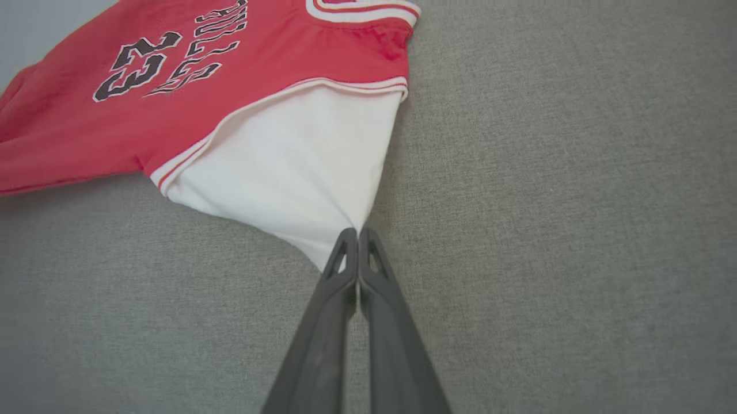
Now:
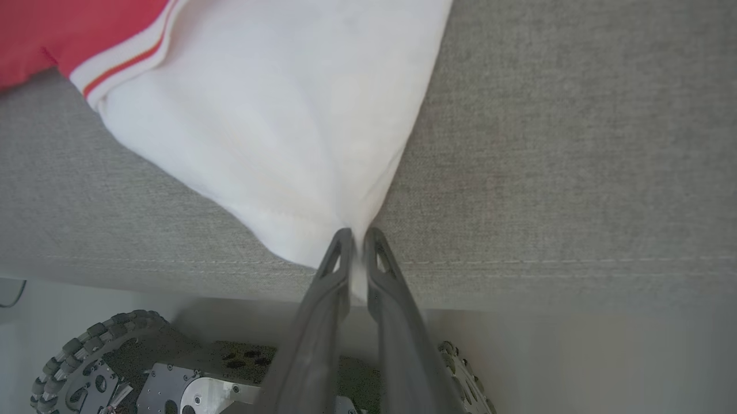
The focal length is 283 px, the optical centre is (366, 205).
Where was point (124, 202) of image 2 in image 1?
[123, 362]
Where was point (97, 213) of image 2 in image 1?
[98, 368]
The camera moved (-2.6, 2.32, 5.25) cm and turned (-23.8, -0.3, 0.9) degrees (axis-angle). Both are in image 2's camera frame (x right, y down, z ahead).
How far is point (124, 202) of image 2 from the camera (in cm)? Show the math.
In image 1: (123, 362)
Lens distortion: too large to triangulate
Depth by eye: about 12.8 cm
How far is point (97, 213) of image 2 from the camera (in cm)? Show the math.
In image 1: (98, 368)
Lens distortion: too large to triangulate
Depth by eye: about 13.4 cm
